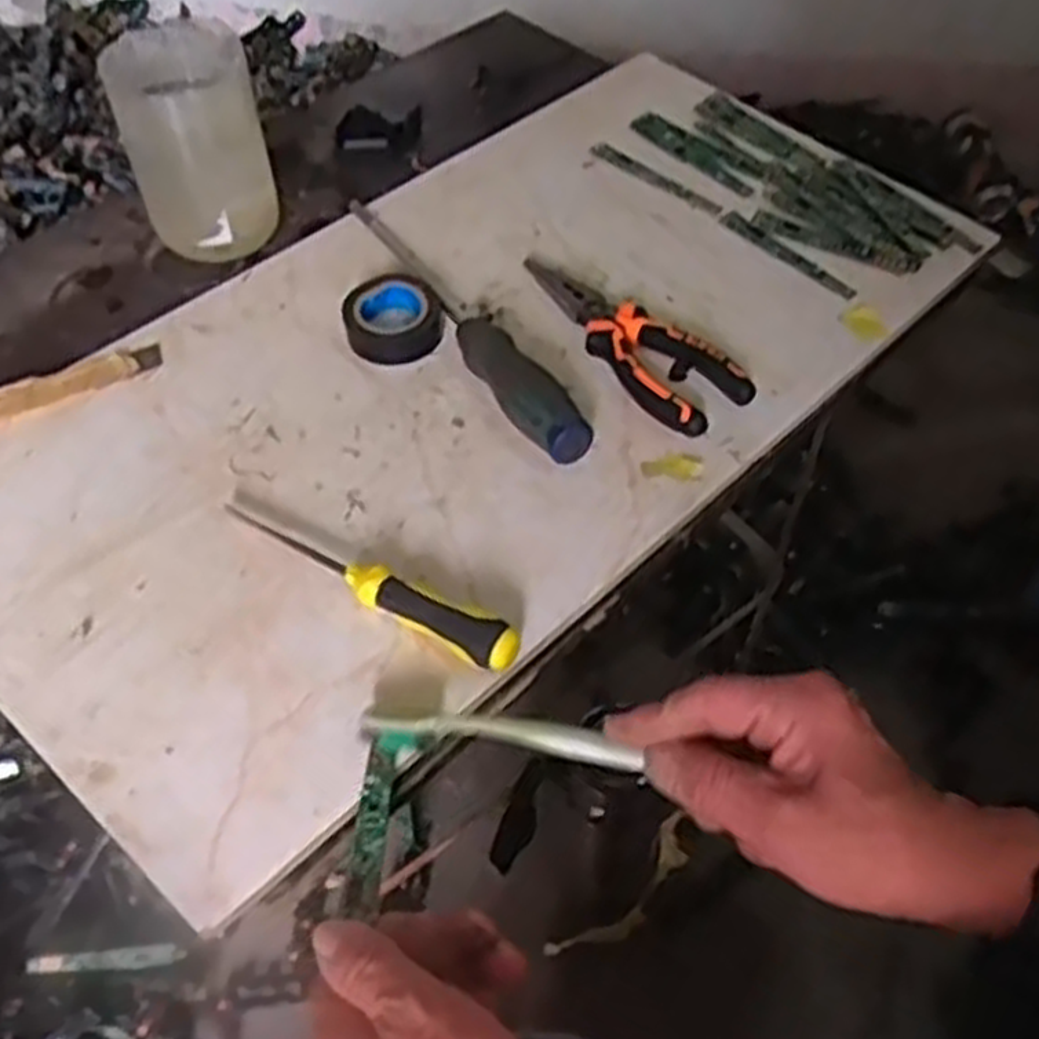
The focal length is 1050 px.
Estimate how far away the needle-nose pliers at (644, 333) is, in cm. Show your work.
Opposite edges: (524, 264), (747, 405)
True size parallel to the image plane: about 14.6 cm
Size in the image = sqrt((747 - 524)^2 + (405 - 264)^2) = 264 px
Depth = focal length * true size / size in the image = 1050 * 14.6 / 264 = 58.1 cm
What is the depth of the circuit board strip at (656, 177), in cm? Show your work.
Opposite edges: (592, 147), (723, 213)
True size parallel to the image plane: about 9.4 cm
Size in the image = sqrt((723 - 592)^2 + (213 - 147)^2) = 147 px
Depth = focal length * true size / size in the image = 1050 * 9.4 / 147 = 67.1 cm
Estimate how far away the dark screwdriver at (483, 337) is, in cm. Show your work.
Opposite edges: (349, 209), (590, 450)
True size parallel to the image plane: about 18.7 cm
Size in the image = sqrt((590 - 349)^2 + (450 - 209)^2) = 341 px
Depth = focal length * true size / size in the image = 1050 * 18.7 / 341 = 57.6 cm
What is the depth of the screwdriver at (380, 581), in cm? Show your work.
Opposite edges: (226, 507), (517, 656)
True size parallel to the image plane: about 14.8 cm
Size in the image = sqrt((517 - 226)^2 + (656 - 507)^2) = 327 px
Depth = focal length * true size / size in the image = 1050 * 14.8 / 327 = 47.5 cm
